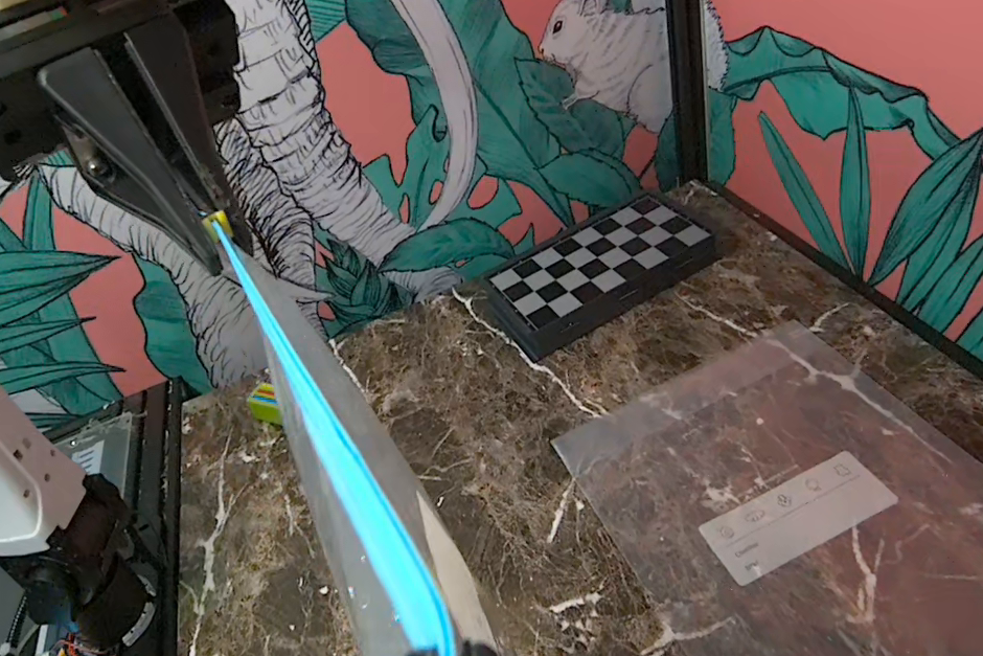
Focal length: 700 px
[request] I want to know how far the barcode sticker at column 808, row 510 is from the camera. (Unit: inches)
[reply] ~21.3in.
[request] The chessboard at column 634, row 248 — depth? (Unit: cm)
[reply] ~78.1cm.
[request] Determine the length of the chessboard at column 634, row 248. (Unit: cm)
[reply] ~24.8cm.
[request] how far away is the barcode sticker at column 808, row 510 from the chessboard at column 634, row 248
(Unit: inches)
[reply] ~12.5in.
